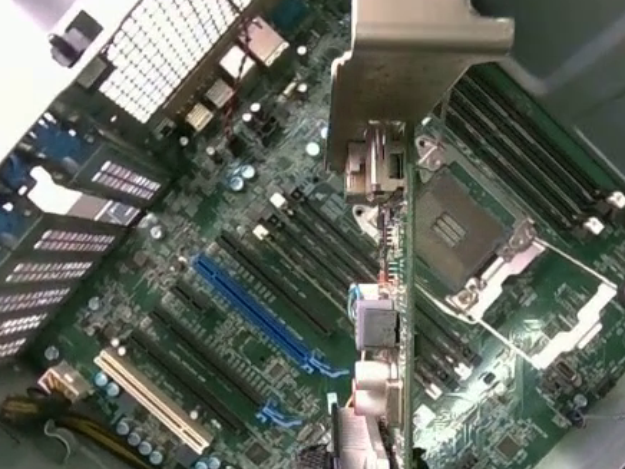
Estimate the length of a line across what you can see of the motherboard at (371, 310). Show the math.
Actual span ≈ 29.2 cm
Edges: (188, 142), (537, 462)
Span in pixels = √((537 − 188)² + (462 − 142)²) = 473 px
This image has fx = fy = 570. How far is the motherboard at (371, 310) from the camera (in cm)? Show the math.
Distance from the camera = focal length × actual span ÷ span in pixels = 570 × 29.2 ÷ 473 = 35.2 cm
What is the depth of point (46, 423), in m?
0.306
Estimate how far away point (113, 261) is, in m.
0.345
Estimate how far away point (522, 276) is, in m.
0.344
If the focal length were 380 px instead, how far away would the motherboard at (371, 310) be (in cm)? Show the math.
Distance from the camera = focal length × actual span ÷ span in pixels = 380 × 29.2 ÷ 473 = 23.5 cm
